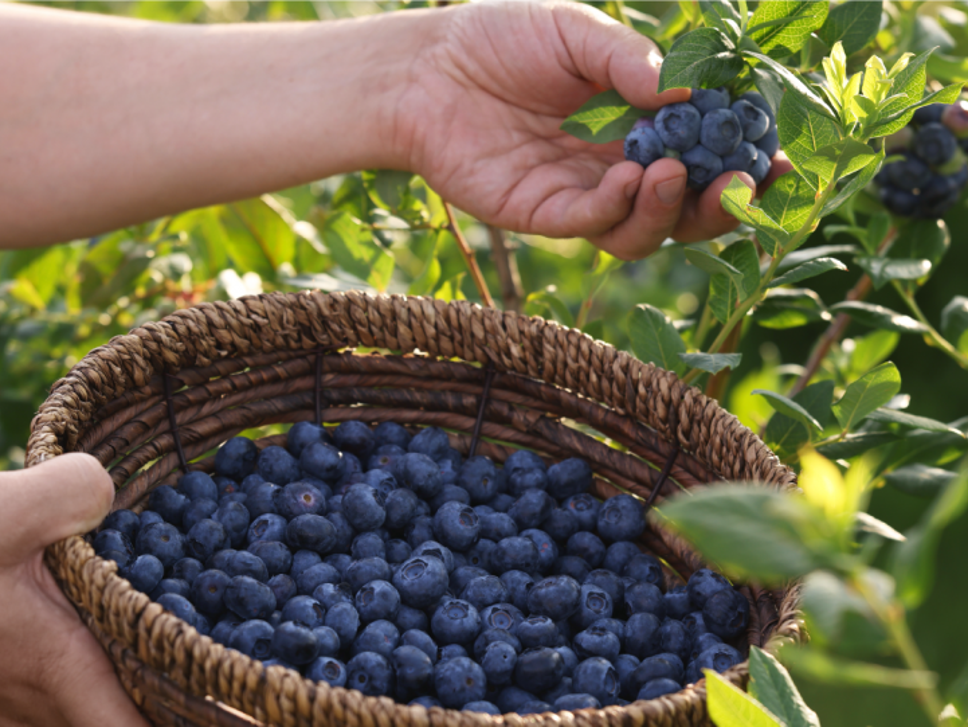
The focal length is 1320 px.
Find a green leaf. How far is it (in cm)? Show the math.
Pixel: (755, 531)
Edge pixels: (659, 508), (843, 555)
Size in the image = √((843 - 659)² + (555 - 508)²) = 190 px
Actual size ≈ 5.5 cm
Distance = focal length × actual size / size in the image = 1320 × 5.5 / 190 = 38.2 cm
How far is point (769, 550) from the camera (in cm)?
37.9
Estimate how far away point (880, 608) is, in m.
0.384
